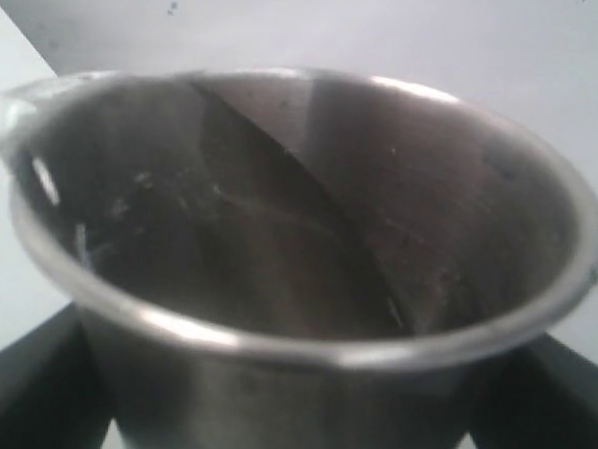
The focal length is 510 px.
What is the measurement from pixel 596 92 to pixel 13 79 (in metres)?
0.452

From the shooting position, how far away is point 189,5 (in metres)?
0.441

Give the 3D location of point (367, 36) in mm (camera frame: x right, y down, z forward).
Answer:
(57, -156, 420)

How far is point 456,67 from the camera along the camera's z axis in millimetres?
417

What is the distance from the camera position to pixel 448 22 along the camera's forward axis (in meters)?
0.407

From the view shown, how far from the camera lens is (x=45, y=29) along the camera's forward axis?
47.5 cm

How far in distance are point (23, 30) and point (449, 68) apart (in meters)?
0.395

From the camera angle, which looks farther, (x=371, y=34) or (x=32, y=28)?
(x=32, y=28)

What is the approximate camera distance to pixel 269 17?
1.412ft

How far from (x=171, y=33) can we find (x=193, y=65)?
0.109 ft

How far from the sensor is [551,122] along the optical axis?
16.53 inches

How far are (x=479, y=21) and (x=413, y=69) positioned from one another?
0.061m

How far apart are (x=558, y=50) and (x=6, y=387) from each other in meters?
0.440

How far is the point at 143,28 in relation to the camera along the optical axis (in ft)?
1.499

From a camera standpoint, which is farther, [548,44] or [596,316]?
[596,316]

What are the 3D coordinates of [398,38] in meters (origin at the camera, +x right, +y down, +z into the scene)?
(0.082, -0.153, 0.416)

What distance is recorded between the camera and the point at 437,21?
40.8cm

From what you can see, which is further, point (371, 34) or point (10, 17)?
point (10, 17)

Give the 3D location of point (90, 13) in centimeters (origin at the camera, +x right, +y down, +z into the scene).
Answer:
(-19.3, -19.5, 46.2)

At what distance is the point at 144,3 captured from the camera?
449 mm

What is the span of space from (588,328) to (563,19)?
0.262m
